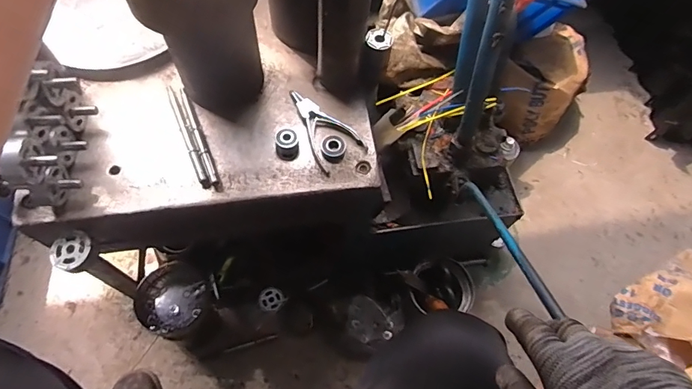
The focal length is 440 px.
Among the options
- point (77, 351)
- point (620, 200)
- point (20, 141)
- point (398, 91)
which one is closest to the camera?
point (20, 141)

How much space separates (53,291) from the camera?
0.91 m

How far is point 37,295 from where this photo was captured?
0.91 m

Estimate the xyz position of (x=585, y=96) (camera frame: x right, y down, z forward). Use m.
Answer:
(0.701, -0.288, 1.280)

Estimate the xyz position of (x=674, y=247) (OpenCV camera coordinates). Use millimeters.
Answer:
(794, 128, 1057)

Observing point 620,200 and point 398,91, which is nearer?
point 398,91

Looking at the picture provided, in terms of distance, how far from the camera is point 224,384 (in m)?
0.86

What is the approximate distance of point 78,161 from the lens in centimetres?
57.2

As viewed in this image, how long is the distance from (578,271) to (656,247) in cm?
23.2

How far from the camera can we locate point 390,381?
1.507 ft

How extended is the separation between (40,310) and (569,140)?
1316 millimetres

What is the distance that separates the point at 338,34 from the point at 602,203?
87.5 cm

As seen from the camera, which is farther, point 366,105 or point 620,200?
point 620,200

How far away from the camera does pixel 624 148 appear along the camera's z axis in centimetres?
120.2

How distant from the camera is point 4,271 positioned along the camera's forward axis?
933 mm

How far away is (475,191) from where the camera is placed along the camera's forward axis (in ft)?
2.04

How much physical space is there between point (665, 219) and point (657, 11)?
596 mm

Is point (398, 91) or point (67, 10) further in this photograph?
point (398, 91)

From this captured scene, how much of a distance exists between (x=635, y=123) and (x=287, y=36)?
1.06 metres

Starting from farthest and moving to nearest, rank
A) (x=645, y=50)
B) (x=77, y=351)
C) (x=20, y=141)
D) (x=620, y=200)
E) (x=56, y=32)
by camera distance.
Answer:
1. (x=645, y=50)
2. (x=620, y=200)
3. (x=77, y=351)
4. (x=56, y=32)
5. (x=20, y=141)

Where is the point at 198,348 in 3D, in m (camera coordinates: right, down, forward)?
(-0.298, 0.314, 0.886)

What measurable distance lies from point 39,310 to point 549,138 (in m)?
1.27

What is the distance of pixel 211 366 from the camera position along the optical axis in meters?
0.87
